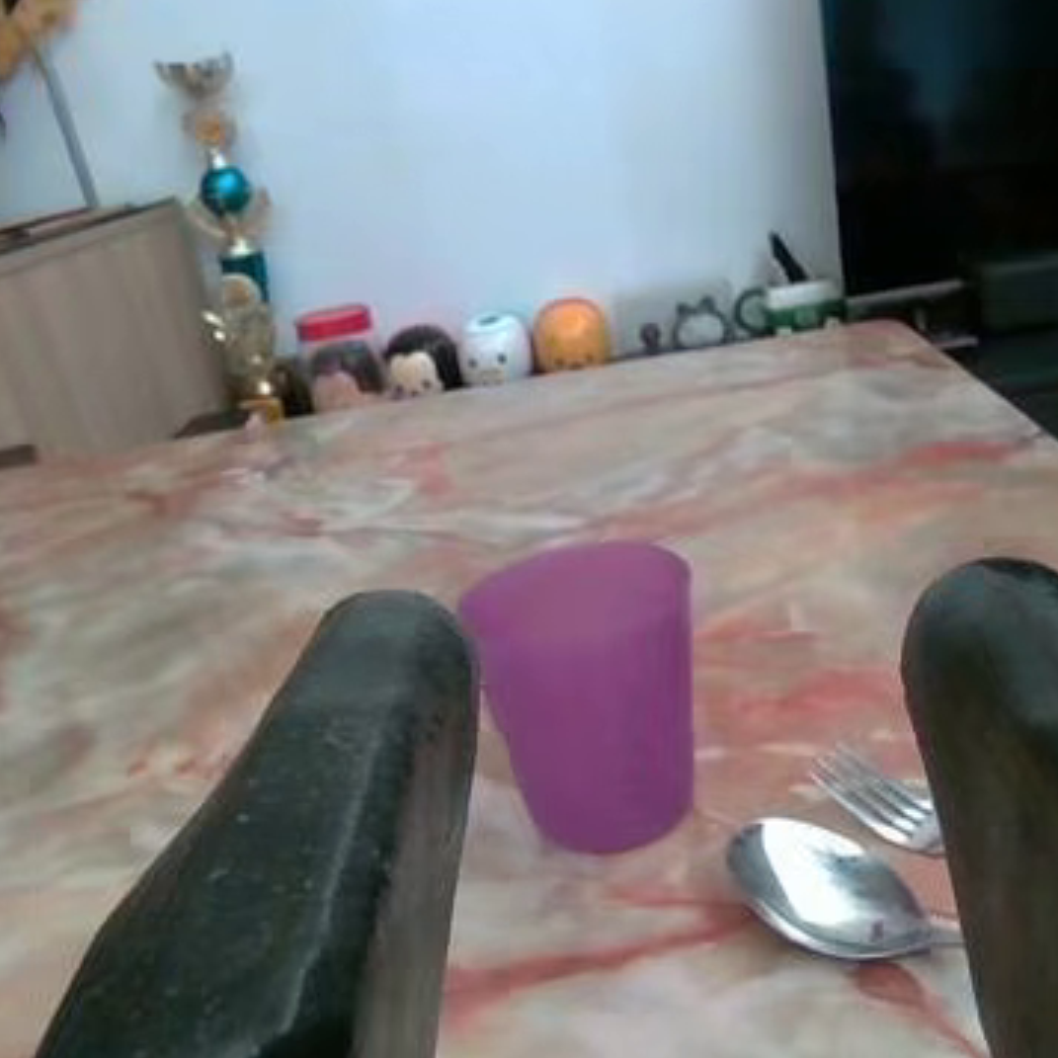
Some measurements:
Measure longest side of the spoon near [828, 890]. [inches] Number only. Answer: 2.3
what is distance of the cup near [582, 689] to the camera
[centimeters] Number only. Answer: 34.6
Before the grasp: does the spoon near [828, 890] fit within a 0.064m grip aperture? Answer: yep
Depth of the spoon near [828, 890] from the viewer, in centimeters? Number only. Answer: 32.0
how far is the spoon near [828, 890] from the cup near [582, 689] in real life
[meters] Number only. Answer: 0.088
